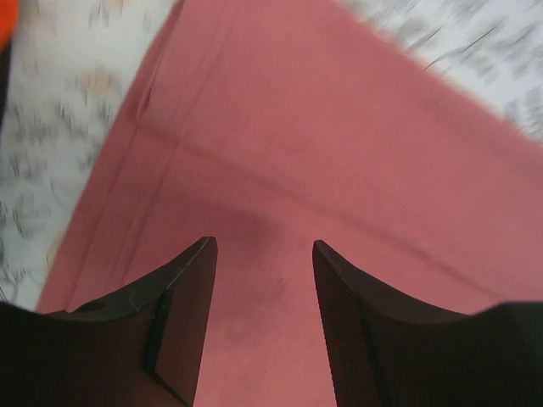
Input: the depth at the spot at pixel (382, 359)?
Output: approx. 2.3 inches
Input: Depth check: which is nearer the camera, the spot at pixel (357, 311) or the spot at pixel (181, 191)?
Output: the spot at pixel (357, 311)
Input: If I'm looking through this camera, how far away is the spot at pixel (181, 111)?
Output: approx. 6.5 inches
